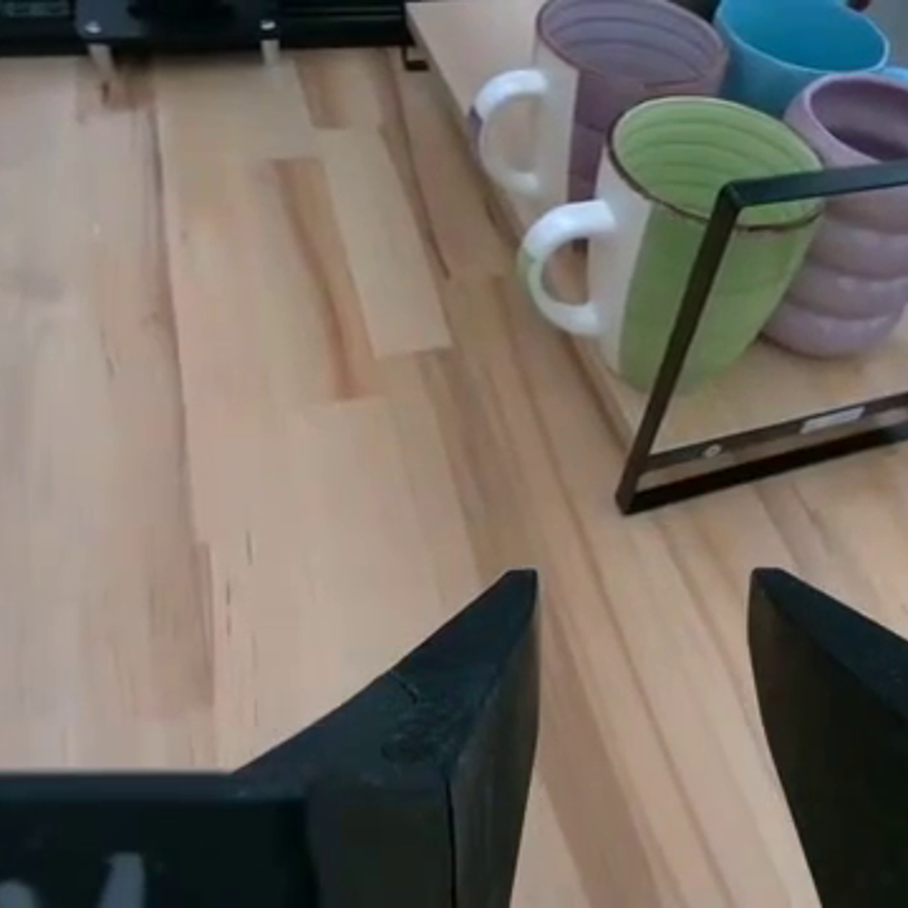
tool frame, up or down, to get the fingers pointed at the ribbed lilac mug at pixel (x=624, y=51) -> Shift up.
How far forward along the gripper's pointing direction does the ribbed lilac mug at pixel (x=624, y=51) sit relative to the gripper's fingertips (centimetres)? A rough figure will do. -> Close to 31 centimetres.
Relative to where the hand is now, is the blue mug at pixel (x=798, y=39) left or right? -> That's right.
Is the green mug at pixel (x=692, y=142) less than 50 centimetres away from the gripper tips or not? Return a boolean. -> true
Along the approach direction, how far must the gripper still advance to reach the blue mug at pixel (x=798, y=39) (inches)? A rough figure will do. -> Looks like 14 inches.
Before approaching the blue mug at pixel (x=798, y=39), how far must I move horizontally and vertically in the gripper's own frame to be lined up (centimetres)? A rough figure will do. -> Shift 10 centimetres right and 11 centimetres up.
